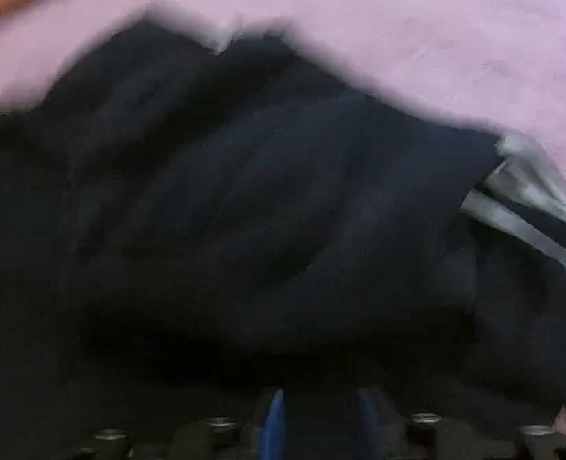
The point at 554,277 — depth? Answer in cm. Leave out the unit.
28.1

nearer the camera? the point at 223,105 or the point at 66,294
point at 66,294

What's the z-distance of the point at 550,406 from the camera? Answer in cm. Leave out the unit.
23.6

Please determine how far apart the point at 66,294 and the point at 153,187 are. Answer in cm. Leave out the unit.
8.4

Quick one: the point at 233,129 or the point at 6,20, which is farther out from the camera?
point at 6,20

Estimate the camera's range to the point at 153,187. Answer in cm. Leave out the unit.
30.8

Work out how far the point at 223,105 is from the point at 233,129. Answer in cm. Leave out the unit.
2.7

